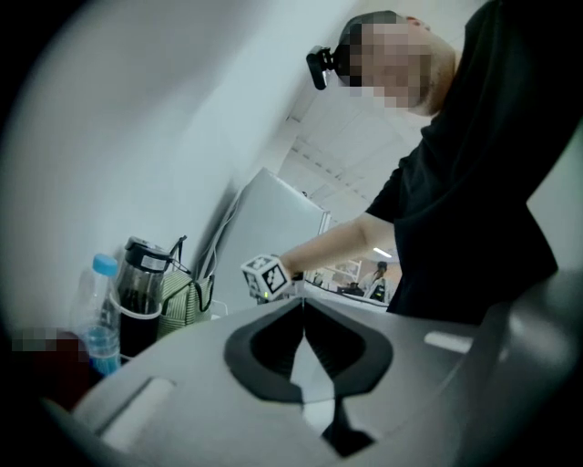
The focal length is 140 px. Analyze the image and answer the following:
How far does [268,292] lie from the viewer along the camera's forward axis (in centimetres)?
25.5

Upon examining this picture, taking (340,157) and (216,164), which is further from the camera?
(340,157)

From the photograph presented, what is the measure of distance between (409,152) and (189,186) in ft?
7.435

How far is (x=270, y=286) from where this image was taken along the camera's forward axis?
0.258 meters

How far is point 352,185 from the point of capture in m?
2.437

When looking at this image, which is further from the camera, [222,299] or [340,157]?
[340,157]

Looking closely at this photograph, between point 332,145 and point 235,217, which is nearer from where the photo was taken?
point 235,217

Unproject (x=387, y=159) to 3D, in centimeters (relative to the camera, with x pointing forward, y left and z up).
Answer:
(161.6, -130.4, 102.5)

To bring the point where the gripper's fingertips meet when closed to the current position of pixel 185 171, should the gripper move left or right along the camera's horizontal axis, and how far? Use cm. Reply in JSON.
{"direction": "left", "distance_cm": 25.7}

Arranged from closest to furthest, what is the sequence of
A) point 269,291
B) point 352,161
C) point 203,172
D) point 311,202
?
point 269,291 < point 203,172 < point 311,202 < point 352,161

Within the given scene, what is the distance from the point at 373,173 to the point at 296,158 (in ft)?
4.282

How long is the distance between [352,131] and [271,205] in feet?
5.390

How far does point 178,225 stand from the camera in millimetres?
314

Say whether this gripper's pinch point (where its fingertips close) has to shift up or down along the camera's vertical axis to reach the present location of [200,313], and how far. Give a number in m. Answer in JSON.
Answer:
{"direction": "down", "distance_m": 0.158}

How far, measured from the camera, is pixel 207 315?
32.2 cm

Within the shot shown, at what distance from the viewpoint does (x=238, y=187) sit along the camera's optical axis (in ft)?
2.827

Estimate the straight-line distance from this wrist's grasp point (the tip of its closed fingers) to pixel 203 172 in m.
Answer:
0.420

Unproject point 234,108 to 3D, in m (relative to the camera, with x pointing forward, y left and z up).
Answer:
(0.291, 0.174, 0.344)

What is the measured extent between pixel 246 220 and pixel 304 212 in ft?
1.104

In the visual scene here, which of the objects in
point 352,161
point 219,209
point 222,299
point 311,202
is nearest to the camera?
point 222,299

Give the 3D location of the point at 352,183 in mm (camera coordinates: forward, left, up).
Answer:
(2391, -1064, 884)

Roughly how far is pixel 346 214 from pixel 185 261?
11.903 feet

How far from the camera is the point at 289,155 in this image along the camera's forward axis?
2.093 m

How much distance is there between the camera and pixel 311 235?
804 millimetres

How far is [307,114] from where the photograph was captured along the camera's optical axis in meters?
1.437

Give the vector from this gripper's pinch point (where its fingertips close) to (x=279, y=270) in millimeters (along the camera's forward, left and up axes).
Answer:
(167, 43, -29)

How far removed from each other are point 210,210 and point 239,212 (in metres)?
0.128
